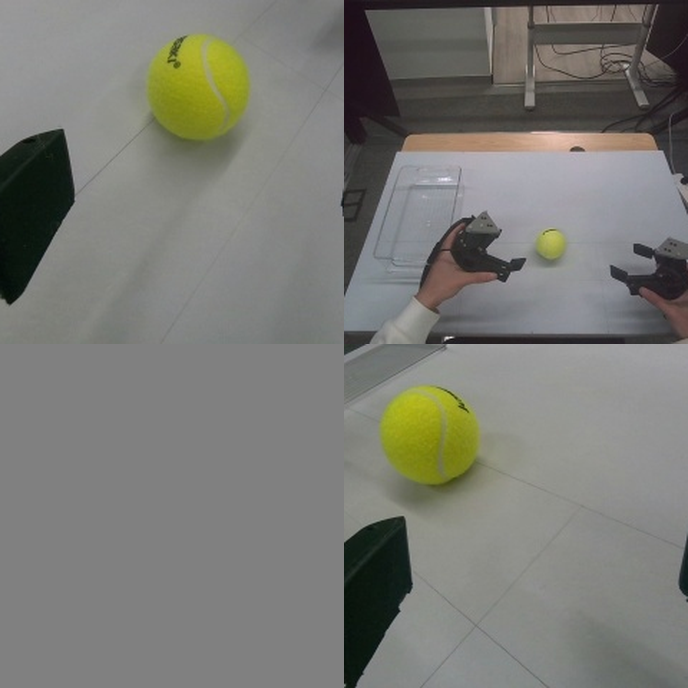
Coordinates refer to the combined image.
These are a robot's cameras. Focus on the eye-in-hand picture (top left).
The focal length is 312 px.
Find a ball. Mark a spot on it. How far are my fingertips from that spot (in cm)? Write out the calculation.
Where the fingertips would meet: pixel (203, 159), depth ≈ 10.8 cm
Ball: pixel (198, 87), depth ≈ 17.5 cm
Ahead = object depth − fingertip depth = 17.5 − 10.8 = 6.7 cm
Right of the fingertips ≈ 0.0 cm
Down from the fingertips ≈ -4.3 cm
Distance = √(ahead² + right² + down²) = √(6.7² + 0.0² + (-4.3)²) = 8.0 cm
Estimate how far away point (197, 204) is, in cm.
20.4
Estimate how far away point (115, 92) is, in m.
0.234
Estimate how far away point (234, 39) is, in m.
0.288
